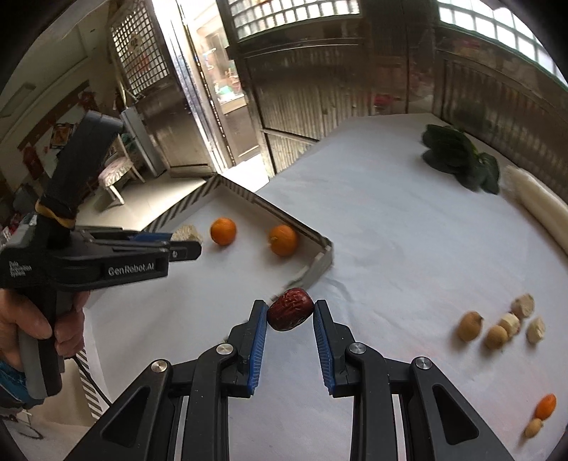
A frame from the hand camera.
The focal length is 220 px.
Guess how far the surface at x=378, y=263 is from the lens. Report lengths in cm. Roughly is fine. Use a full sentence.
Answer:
Measured from the camera, the surface at x=378, y=263 is 21 cm away.
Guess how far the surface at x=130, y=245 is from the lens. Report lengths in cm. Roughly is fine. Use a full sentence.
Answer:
Measured from the camera, the surface at x=130, y=245 is 11 cm away.
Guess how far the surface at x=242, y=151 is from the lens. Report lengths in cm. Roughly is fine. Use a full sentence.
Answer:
Measured from the camera, the surface at x=242, y=151 is 193 cm away.
